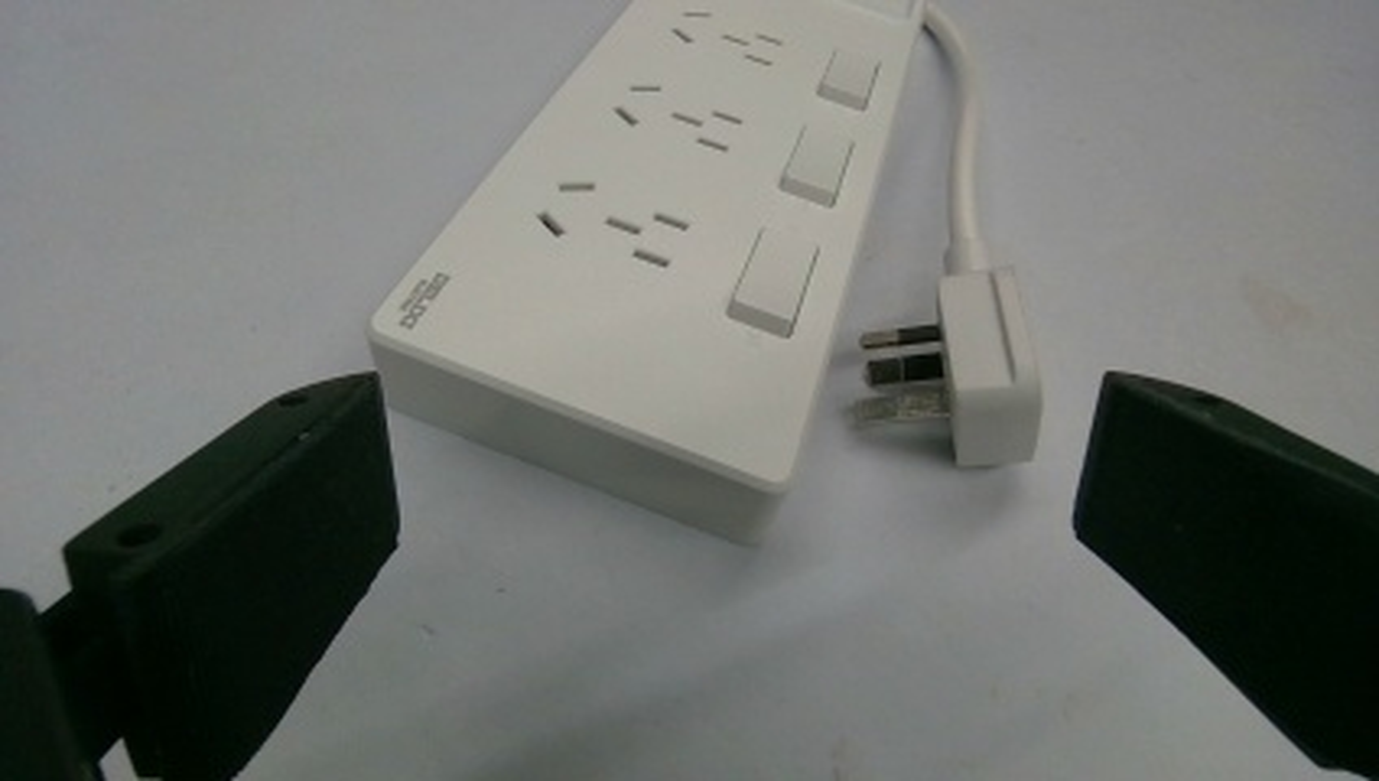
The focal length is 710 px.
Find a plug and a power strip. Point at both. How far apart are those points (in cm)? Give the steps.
Plug: at (983, 369), depth ≈ 13.8 cm
Power strip: at (635, 278), depth ≈ 14.8 cm
Gap across the image ≈ 7.2 cm
Depth gap = 14.8 - 13.8 = 1.0 cm
Total distance = √(gap across the image² + depth gap²) = √(7.2² + 1.0²) = 7.3 cm
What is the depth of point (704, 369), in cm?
13.8
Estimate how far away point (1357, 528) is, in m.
0.06
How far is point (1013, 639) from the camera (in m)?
0.14
